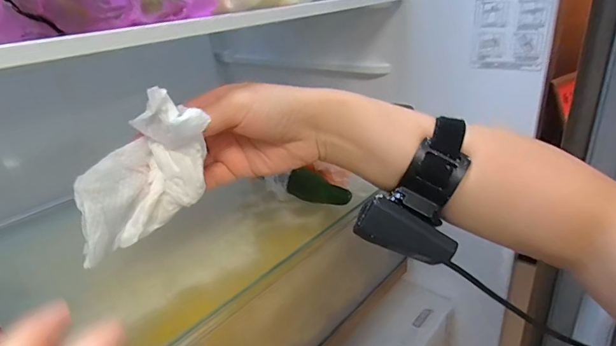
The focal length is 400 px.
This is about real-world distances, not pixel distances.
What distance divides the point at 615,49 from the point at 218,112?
30.4cm

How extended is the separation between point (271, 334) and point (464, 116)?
0.29 meters

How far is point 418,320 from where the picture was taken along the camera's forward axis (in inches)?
19.34

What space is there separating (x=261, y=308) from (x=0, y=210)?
1.191ft

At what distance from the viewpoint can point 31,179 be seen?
499mm

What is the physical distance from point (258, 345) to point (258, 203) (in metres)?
0.15

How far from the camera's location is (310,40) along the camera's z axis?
49.6cm

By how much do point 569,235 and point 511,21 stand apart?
205 mm

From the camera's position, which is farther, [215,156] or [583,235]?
[215,156]

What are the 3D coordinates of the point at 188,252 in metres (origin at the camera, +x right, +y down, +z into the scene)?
(-0.113, 0.075, 0.378)

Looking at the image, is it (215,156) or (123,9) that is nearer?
(123,9)

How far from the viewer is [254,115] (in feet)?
0.88

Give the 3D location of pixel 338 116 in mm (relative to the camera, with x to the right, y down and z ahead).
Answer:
(22, -41, 286)

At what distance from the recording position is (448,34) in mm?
397

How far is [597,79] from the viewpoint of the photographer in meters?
0.33

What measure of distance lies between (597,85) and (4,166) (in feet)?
2.04

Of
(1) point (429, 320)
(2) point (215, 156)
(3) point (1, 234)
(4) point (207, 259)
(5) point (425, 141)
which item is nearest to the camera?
(5) point (425, 141)

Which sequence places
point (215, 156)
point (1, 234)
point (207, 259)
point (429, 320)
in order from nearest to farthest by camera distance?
1. point (215, 156)
2. point (207, 259)
3. point (1, 234)
4. point (429, 320)

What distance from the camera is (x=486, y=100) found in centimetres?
39.4

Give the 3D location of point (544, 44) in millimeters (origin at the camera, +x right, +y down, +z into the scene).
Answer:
(206, -112, 346)

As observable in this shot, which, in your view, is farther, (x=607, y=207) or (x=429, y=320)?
(x=429, y=320)

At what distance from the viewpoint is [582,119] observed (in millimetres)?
346

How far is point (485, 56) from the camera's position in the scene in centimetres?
37.8
